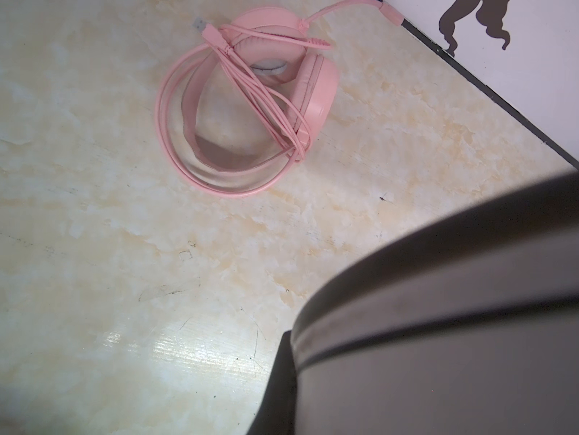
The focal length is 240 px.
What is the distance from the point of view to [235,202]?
0.335 m

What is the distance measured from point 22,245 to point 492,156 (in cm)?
73.8

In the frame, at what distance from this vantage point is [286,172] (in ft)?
1.079

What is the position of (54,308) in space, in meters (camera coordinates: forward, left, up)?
(0.283, 0.255, -0.091)

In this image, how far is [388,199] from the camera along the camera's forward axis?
401mm

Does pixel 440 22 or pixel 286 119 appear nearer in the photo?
pixel 286 119

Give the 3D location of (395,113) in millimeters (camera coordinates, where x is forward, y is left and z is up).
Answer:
(408, -186, 170)

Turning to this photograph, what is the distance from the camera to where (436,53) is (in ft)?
1.490

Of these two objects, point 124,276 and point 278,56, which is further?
point 124,276

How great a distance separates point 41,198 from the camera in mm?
281

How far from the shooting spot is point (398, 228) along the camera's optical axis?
1.330 ft

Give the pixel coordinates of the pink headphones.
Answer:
(251,93)

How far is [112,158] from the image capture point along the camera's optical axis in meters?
0.298

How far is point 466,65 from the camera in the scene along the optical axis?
47.3 cm

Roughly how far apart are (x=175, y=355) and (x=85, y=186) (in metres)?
0.215

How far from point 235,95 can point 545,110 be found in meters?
0.667

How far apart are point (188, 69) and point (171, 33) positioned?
0.187ft

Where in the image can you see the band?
(192, 120)

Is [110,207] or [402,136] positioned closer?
[110,207]
